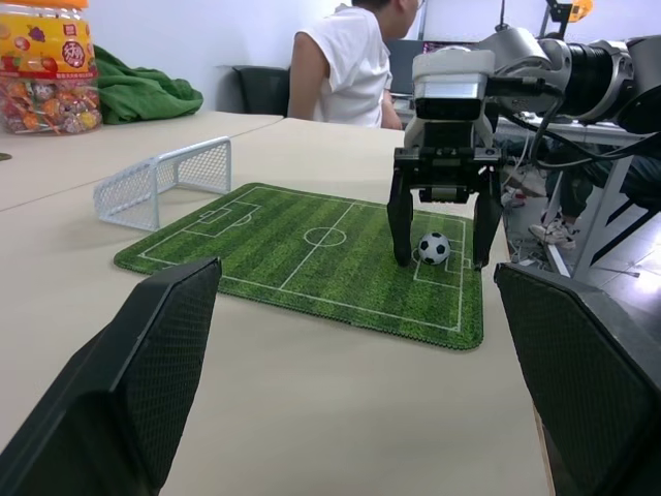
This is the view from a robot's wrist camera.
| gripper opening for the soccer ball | 2.2 centimetres |
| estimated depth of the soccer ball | 28.4 centimetres |
